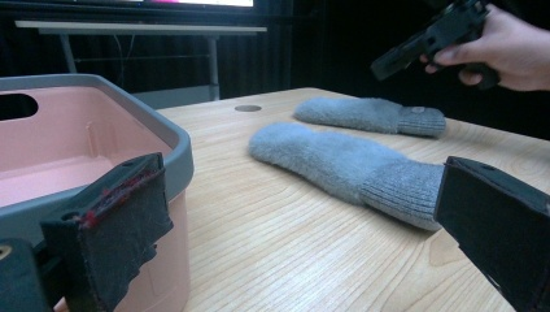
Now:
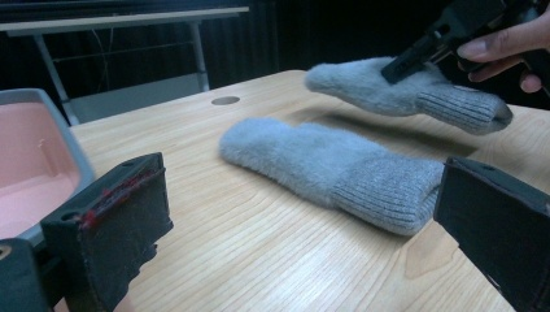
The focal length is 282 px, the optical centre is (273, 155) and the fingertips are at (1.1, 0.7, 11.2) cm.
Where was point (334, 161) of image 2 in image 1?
[363, 162]
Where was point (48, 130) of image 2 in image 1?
[98, 114]
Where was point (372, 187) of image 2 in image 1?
[400, 185]
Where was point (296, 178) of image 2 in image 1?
[327, 175]
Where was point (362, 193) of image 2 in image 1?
[391, 189]
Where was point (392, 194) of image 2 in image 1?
[419, 191]
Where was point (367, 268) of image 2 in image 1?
[395, 255]
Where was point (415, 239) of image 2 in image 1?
[438, 235]
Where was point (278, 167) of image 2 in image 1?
[309, 164]
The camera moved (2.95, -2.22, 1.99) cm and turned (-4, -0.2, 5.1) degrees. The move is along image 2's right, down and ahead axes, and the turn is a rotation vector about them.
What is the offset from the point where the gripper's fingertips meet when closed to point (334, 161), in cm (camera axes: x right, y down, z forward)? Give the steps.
Match in image 1: (363, 162)
Lens distortion: small
With the camera's turn undone = (363, 162) rotated by (4, 0.2, -5.1) degrees = (364, 134)
Disparity in x = 364 - 334 = 30 px
Pixels from centre = 364 - 273 = 91 px
Depth = (focal length × move right - pixels from centre × move ahead) / disparity = (282 × 2.95 - 91 × 1.99) / 30 = (831.9 - 181.09) / 30 = 650.81 / 30 = 21.7 cm
Right of the camera = (x - centre x) × depth / focal length = (334 - 273) × 21.7 / 282 = 4.7 cm
Down from the camera = (y - centre y) × depth / focal length = (161 - 155) × 21.7 / 282 = 0.5 cm
From the fingertips = (right, down, depth) - fingertips = (4.7, 0.5, 21.7) - (1.1, 0.7, 11.2) = (3.6, -0.2, 10.5) cm
Between the fingers? no
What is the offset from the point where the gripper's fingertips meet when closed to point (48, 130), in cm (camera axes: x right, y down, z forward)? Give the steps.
Match in image 1: (98, 114)
Lens distortion: small
With the camera's turn undone = (98, 114) rotated by (4, 0.2, -5.1) degrees = (94, 110)
Disparity in x = 94 - 48 = 46 px
Pixels from centre = 94 - 273 = -179 px
Depth = (focal length × move right - pixels from centre × move ahead) / disparity = (282 × 2.95 - (-179) × 1.99) / 46 = (831.9 - (-356.21)) / 46 = 1188.11 / 46 = 25.8 cm
Right of the camera ≈ -20.8 cm
Down from the camera ≈ -2.3 cm
From the fingertips = (right, down, depth) - fingertips = (-20.8, -2.3, 25.8) - (1.1, 0.7, 11.2) = (-21.9, -3.0, 14.6) cm
Between the fingers? no
